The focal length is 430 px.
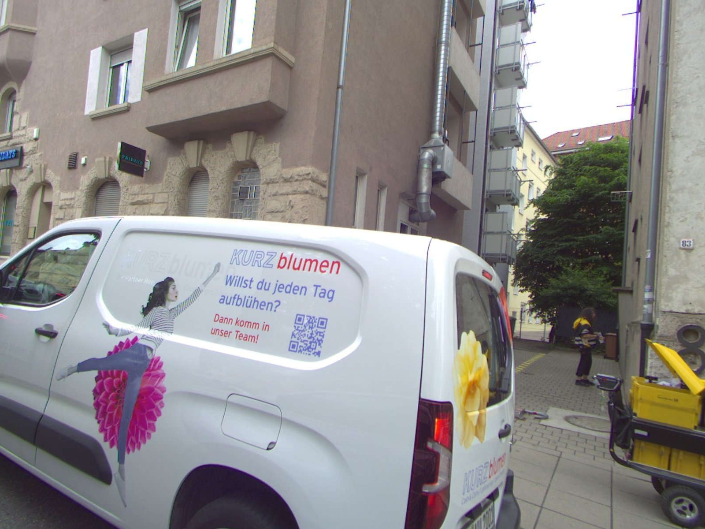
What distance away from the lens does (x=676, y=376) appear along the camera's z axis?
14.2 ft

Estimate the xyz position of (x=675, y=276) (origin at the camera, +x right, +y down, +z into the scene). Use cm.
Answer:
(358, 14, 496)

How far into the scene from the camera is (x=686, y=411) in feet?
12.4

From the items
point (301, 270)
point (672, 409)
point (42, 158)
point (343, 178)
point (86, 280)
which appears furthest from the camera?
point (42, 158)

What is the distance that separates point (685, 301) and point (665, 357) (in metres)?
0.93

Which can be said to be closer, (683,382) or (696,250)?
(683,382)

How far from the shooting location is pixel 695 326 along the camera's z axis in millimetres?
4727

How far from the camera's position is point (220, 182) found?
8809 millimetres

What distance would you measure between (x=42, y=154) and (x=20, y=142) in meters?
1.52

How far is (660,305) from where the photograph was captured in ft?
17.3

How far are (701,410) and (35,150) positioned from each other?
53.4ft

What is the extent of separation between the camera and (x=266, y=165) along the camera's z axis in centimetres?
824

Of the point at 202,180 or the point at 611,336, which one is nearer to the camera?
the point at 202,180

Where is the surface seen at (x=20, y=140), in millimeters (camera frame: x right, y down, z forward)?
(-10575, -3795, 13583)

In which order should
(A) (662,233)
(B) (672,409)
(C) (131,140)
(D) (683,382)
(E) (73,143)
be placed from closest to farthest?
1. (B) (672,409)
2. (D) (683,382)
3. (A) (662,233)
4. (C) (131,140)
5. (E) (73,143)

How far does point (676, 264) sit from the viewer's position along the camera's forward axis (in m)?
4.96

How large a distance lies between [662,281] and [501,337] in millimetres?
4171

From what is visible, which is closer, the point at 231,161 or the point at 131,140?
the point at 231,161

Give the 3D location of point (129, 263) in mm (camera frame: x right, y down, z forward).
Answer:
(-1243, -3, 2378)

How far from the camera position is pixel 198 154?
9.22 metres

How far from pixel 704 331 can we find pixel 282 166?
6484 millimetres

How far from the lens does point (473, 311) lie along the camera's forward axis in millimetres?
1754

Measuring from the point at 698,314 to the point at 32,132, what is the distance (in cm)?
1661
